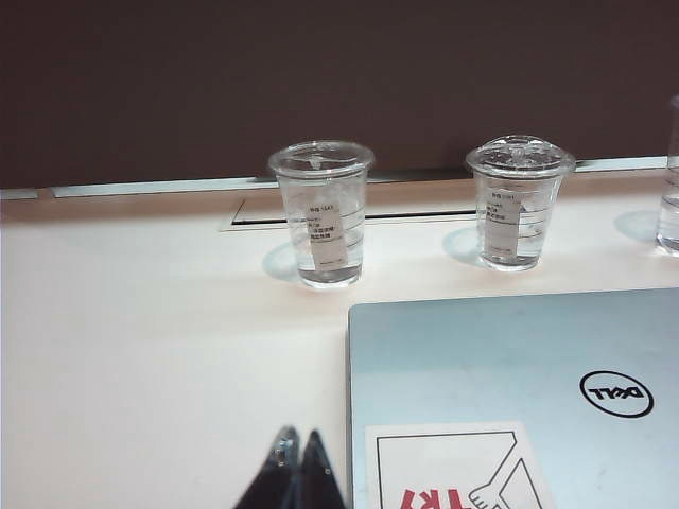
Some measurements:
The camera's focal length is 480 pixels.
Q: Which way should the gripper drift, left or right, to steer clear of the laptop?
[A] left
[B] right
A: [A] left
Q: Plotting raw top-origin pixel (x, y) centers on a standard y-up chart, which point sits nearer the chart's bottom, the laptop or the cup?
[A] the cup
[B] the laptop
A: [A] the cup
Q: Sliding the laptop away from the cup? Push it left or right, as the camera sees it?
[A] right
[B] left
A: [A] right
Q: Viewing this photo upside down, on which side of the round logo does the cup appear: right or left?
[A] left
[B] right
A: [B] right
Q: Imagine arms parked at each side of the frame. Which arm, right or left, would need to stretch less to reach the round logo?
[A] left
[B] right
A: [B] right
